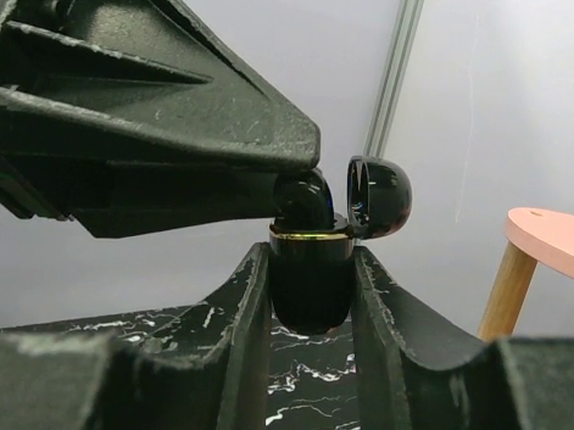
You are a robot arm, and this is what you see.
Depth reading at the point at 402,18? Use inches. Roughly is fine. Format: JSON -> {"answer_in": 35}
Estimate depth: the point at 235,333. Use inches. Roughly is fine. Format: JSON -> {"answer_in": 3}
What's the length of the vector from the point at 235,333 to the point at 291,221? Use inches. Roughly is fine. Format: JSON -> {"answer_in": 2}
From where the camera stands, is the point at 113,111 or the point at 360,144 closer? Format: JSON -> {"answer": "point at 113,111"}
quick q: the point at 323,296 under 2 inches from the cam? Format: JSON -> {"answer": false}
